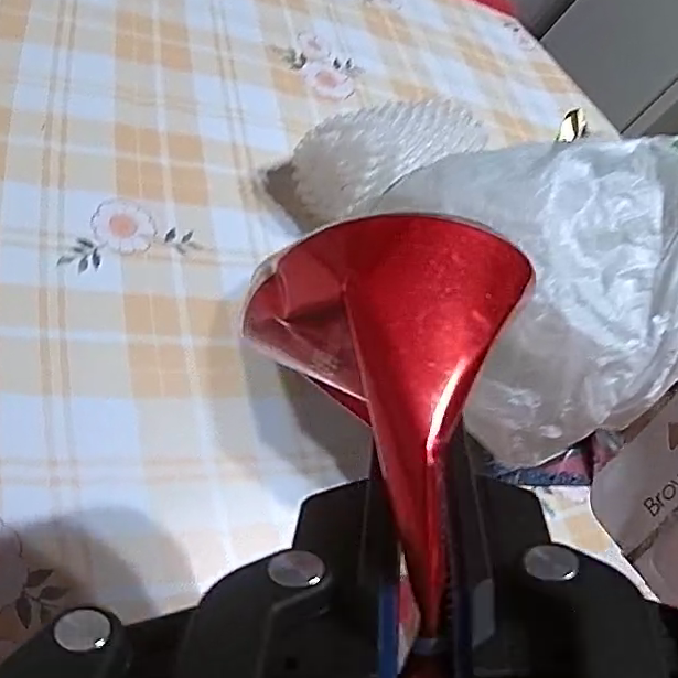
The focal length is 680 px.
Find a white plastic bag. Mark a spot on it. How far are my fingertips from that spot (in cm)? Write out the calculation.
Where the fingertips would meet: pixel (412, 446), depth ≈ 13.1 cm
White plastic bag: pixel (617, 226), depth ≈ 26.4 cm
Forward = object depth - fingertip depth = 26.4 - 13.1 = 13.3 cm
Right of the fingertips ≈ 8.2 cm
Down from the fingertips ≈ -5.2 cm
Total distance = √(forward² + right² + down²) = √(13.3² + 8.2² + (-5.2)²) = 16.5 cm
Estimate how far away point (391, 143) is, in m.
0.338
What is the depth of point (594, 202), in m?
0.262
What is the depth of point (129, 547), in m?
0.213
